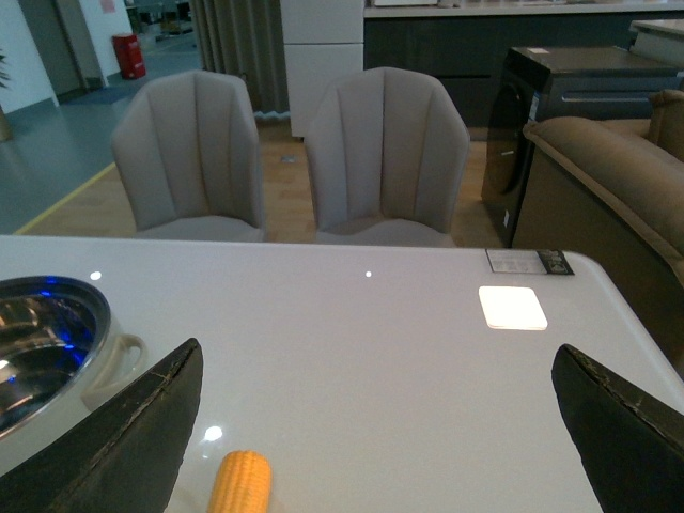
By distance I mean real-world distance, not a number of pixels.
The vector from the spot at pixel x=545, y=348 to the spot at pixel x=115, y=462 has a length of 61.9 centimetres.
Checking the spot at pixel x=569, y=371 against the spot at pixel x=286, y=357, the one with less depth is the spot at pixel x=569, y=371.
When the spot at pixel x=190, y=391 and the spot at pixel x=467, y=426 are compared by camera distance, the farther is the spot at pixel x=467, y=426.
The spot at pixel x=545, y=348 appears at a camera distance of 59.0 centimetres.
